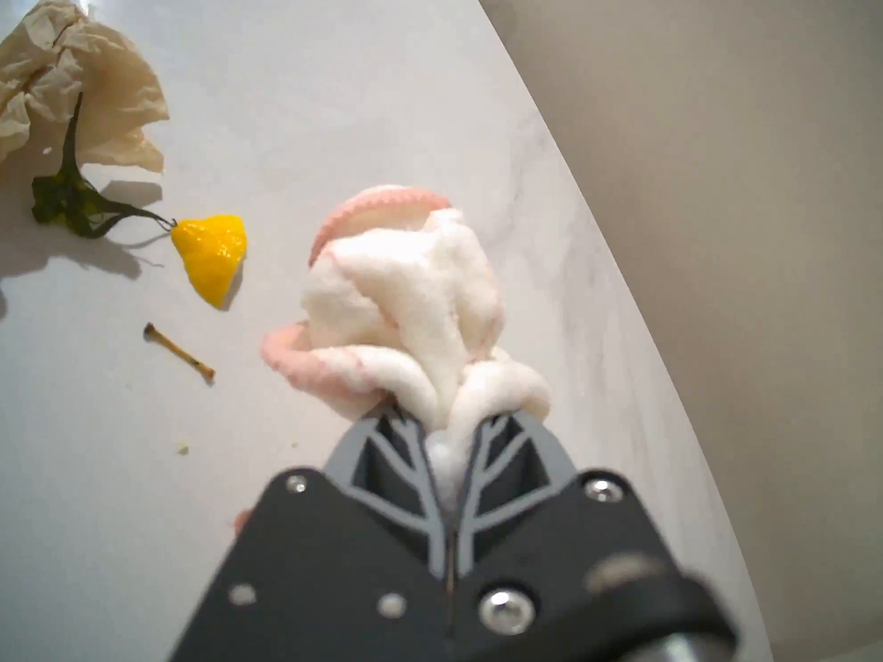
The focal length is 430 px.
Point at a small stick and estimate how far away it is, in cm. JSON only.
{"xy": [178, 351], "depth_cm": 13.8}
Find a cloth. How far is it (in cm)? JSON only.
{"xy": [406, 311], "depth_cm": 9.7}
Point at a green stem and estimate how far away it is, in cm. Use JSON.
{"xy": [72, 205], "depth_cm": 12.1}
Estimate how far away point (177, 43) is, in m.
0.192
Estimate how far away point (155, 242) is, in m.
0.147
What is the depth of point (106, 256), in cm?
13.1
